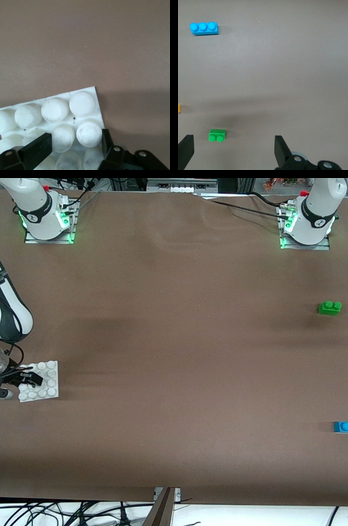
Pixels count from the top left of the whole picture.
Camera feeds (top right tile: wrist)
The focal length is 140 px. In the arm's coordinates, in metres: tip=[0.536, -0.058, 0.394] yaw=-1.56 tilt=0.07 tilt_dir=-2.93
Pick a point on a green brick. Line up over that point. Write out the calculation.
Green brick: at (217, 135)
Going straight down, the gripper lands at: (239, 86)
Error right in the picture ≈ -0.093 m
Error up in the picture ≈ -0.186 m
Picture right, in the arm's axes = (cos(yaw), sin(yaw)) = (cos(-1.56), sin(-1.56)) = (0.011, -1.000)
Picture up, in the arm's axes = (-sin(yaw), cos(yaw)) = (1.000, 0.011)
Move = error right × picture right + error up × picture up = -0.093 × (0.011, -1.000) + (-0.186) × (1.000, 0.011) = (-0.187, 0.091) m
Target = tip + move = (0.536, -0.058) + (-0.187, 0.091) = (0.349, 0.033) m
Length of the move = √((-0.187)² + 0.091²) = 0.208 m
Lined up to begin with (within 0.02 m)? 0.208 ≥ 0.02, so no
